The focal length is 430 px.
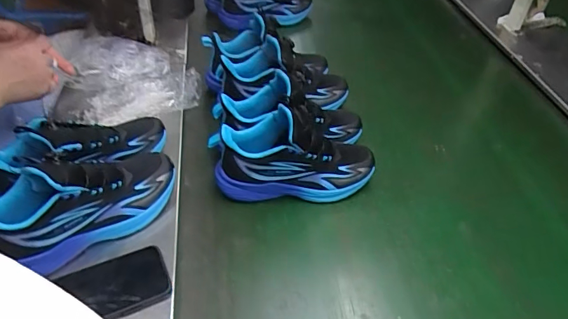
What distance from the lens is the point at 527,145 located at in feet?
2.71

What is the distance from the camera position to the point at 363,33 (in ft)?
3.66

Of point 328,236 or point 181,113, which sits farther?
point 181,113

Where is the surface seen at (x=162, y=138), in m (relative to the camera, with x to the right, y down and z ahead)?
(-0.195, -0.033, 0.685)

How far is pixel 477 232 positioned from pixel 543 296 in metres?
0.12

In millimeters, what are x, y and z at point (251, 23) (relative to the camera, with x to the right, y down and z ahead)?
(-65, -276, 871)

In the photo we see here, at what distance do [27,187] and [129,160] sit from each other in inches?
5.20

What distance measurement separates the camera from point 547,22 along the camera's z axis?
3.842 feet

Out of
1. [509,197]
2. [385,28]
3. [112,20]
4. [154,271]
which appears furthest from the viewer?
[385,28]

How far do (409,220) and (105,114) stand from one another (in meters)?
0.55

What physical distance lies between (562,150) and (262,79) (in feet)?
1.90

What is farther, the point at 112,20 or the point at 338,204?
the point at 112,20

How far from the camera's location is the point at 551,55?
1.12 meters

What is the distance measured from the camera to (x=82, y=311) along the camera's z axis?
0.25m

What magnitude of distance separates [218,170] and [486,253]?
426 mm

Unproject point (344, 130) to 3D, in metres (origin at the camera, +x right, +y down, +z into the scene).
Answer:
(0.106, -0.051, 0.748)

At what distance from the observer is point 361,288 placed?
58.2 centimetres

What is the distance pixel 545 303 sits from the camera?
577 millimetres

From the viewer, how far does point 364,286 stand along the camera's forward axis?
0.59 metres

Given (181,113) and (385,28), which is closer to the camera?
(181,113)

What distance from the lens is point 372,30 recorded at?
1.11 m

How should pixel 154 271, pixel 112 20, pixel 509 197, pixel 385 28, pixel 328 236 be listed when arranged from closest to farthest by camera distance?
1. pixel 154 271
2. pixel 328 236
3. pixel 509 197
4. pixel 112 20
5. pixel 385 28

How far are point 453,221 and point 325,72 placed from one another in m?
0.39
